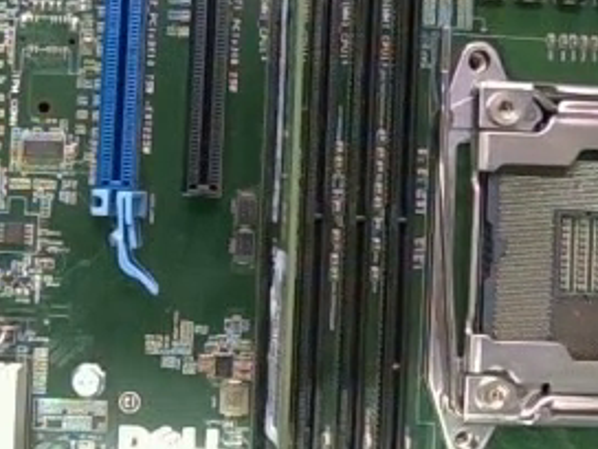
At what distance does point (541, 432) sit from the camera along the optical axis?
0.725ft

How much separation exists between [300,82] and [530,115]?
0.190ft

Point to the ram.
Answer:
(282,183)

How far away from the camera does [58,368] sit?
0.689 ft

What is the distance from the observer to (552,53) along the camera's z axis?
0.221 meters

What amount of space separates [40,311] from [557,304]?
12.7cm

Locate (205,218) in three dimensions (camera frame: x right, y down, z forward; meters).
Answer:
(-0.023, -0.001, 0.213)

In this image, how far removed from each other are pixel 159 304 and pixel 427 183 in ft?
0.239

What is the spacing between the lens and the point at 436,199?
0.709ft

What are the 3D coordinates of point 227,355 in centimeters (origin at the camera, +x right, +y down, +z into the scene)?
(-1.8, 3.2, 21.4)

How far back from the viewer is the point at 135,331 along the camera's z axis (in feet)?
0.695

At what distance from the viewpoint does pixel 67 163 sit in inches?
8.27

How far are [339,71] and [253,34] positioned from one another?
0.076ft

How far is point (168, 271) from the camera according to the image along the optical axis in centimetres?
21.2

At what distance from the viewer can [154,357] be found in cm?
21.2
